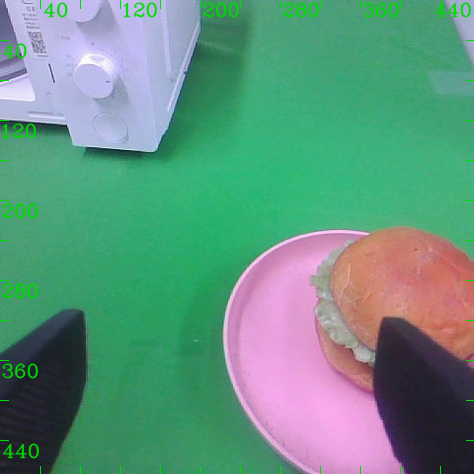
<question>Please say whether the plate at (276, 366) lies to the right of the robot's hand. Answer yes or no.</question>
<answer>yes</answer>
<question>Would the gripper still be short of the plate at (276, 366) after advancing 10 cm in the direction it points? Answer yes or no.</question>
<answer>yes</answer>
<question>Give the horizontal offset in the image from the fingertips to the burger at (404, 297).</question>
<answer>right: 10.9 cm</answer>
